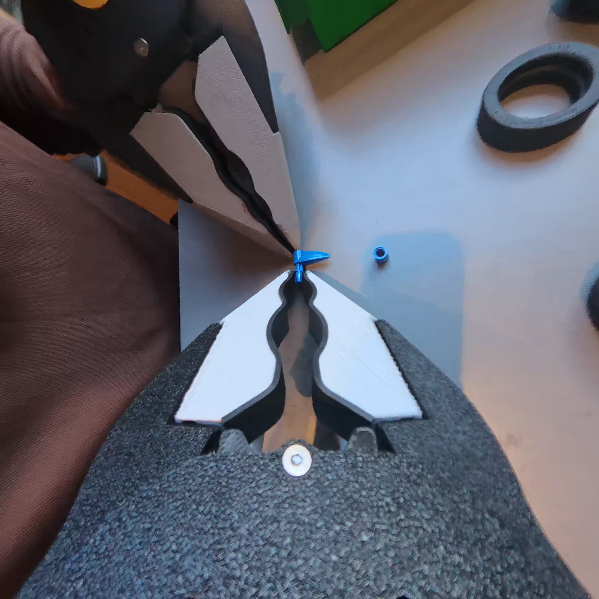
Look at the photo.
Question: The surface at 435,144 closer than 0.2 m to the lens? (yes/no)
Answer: Yes.

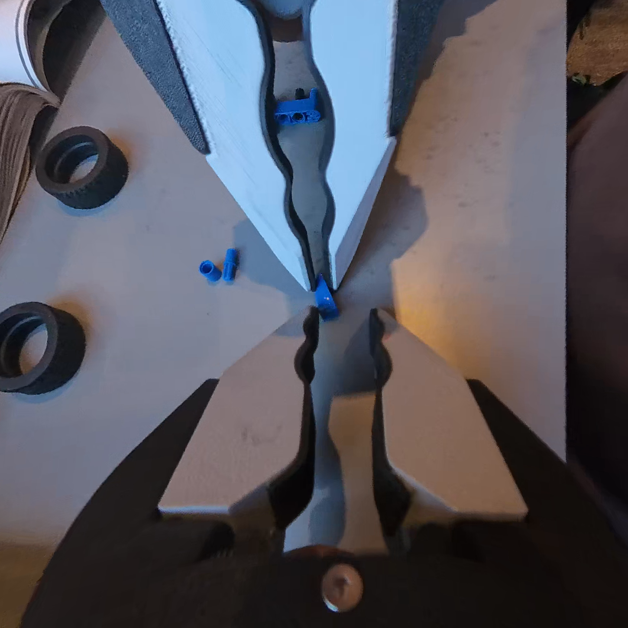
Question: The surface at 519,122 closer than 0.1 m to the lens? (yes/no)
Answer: No.

